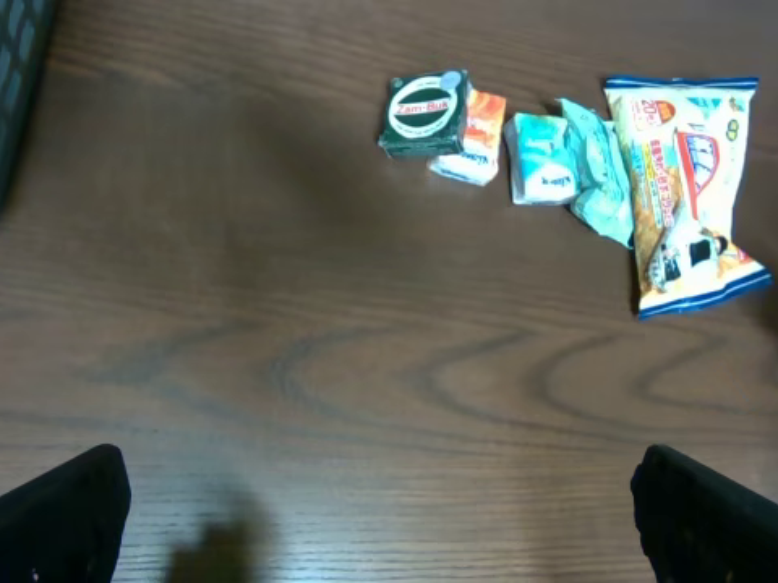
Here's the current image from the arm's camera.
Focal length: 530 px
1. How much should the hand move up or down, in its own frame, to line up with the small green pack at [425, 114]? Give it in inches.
0.7 inches up
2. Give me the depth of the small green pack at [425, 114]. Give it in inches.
Approximately 16.0 inches
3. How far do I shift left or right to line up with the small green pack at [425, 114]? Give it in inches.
1.5 inches to the right
